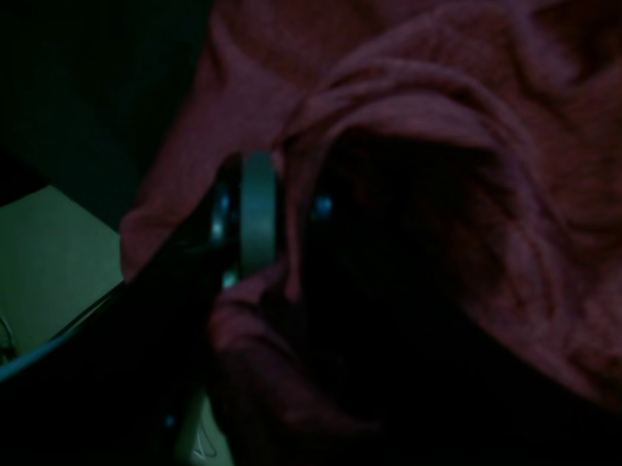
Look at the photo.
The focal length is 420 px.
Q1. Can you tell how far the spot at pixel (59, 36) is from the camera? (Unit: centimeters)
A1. It's roughly 23.0 cm from the lens.

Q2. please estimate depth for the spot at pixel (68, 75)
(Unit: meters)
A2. Around 0.236 m.

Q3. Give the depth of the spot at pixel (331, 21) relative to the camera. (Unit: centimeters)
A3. That's 16.1 cm.

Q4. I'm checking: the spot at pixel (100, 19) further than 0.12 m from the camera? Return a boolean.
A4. true

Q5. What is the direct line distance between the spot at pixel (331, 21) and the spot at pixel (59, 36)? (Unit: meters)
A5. Approximately 0.174 m.

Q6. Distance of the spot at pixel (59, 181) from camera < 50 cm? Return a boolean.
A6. true

